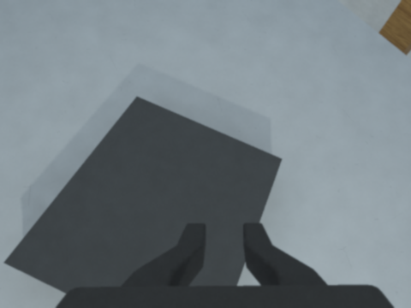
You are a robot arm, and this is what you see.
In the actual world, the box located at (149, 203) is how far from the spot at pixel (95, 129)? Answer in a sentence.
Measured point to point, the box located at (149, 203) and the spot at pixel (95, 129) are 0.153 m apart.
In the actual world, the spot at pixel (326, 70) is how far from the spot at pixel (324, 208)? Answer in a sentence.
Measured point to point, the spot at pixel (326, 70) and the spot at pixel (324, 208) are 0.268 m apart.
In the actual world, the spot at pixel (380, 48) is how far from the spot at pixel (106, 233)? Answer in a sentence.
Measured point to point, the spot at pixel (380, 48) and the spot at pixel (106, 233) are 0.597 m apart.
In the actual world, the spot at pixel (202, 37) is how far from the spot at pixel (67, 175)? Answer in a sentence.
Measured point to point, the spot at pixel (202, 37) and the spot at pixel (67, 175) are 0.323 m apart.
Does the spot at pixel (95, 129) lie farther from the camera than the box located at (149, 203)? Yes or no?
yes
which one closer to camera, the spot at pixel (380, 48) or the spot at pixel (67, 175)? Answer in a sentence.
Between the spot at pixel (380, 48) and the spot at pixel (67, 175), the lens is nearest to the spot at pixel (67, 175).
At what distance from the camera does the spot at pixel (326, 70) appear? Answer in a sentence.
Measured from the camera, the spot at pixel (326, 70) is 0.509 m away.
